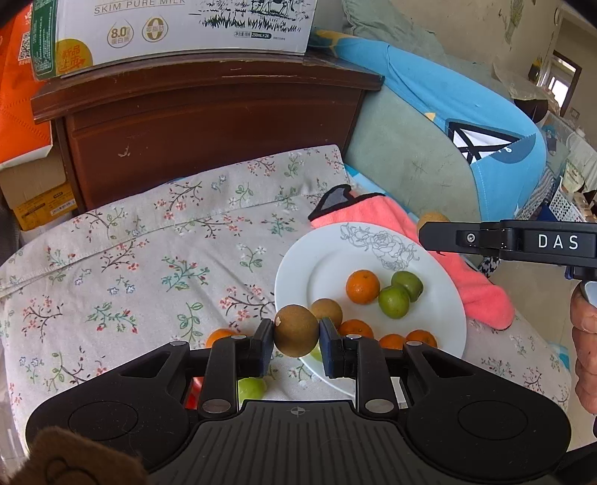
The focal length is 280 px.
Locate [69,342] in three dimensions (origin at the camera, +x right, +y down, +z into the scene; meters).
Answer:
(-0.204, 0.075, 0.176)

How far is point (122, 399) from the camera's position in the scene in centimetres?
5.4

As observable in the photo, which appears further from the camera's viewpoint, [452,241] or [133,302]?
[133,302]

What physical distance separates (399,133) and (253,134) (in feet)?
0.79

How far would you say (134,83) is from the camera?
0.639ft

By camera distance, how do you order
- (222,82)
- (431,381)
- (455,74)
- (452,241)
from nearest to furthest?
(431,381)
(452,241)
(222,82)
(455,74)

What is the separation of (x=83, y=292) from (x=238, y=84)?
0.935 ft

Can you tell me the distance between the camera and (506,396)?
5.3 centimetres

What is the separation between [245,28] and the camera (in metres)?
0.26

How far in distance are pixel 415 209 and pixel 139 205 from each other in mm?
411

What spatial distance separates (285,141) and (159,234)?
0.23m

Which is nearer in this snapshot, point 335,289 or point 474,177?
point 335,289

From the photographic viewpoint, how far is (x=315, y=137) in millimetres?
423

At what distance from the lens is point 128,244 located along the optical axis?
269mm

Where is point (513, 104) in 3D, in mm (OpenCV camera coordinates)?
(303, -217, 261)

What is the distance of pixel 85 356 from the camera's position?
0.17m

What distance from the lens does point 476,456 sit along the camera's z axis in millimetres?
38
